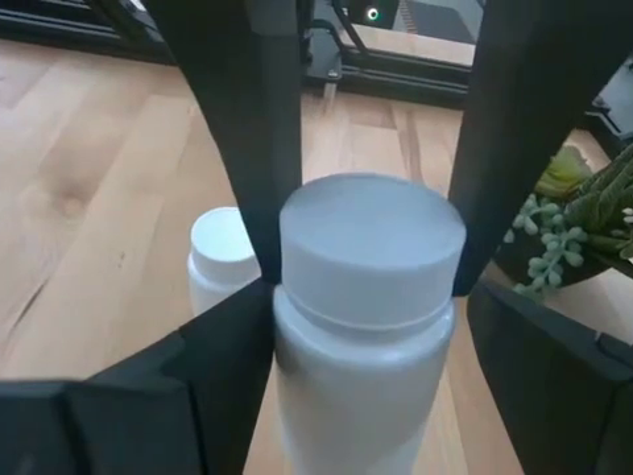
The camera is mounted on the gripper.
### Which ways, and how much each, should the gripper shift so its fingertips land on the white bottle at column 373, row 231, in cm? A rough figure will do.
left 0, then up 3, then back 2

